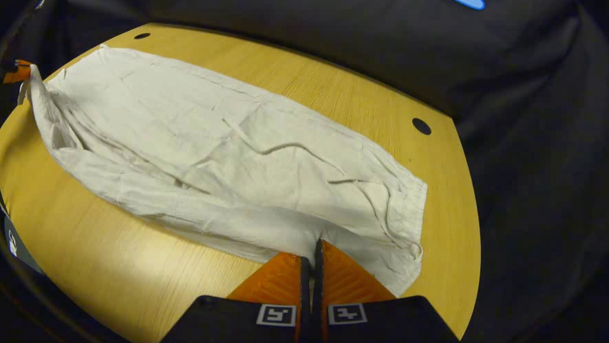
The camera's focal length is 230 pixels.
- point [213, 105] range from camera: 30.3cm.
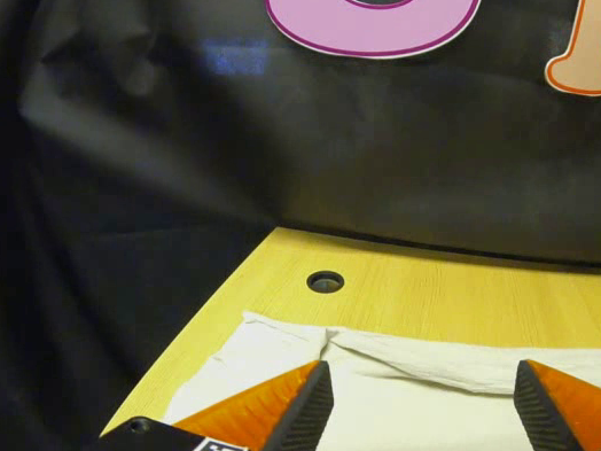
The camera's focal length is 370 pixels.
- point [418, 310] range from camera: 34.3cm.
